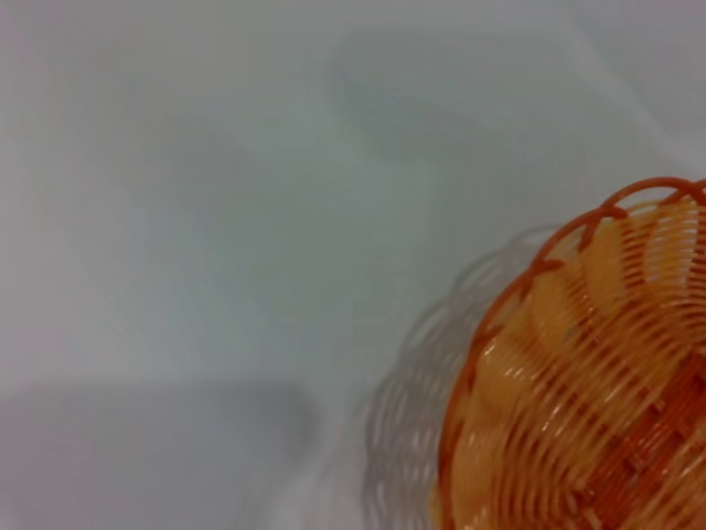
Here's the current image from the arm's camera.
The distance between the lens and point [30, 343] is 223 mm.
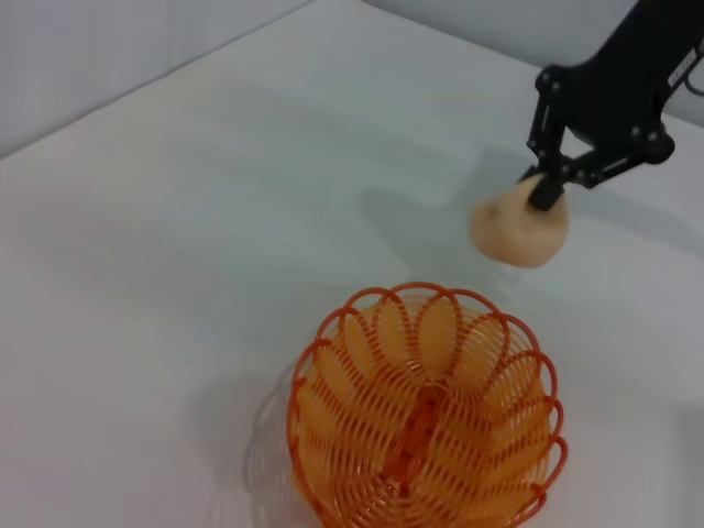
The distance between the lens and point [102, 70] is 540 mm.
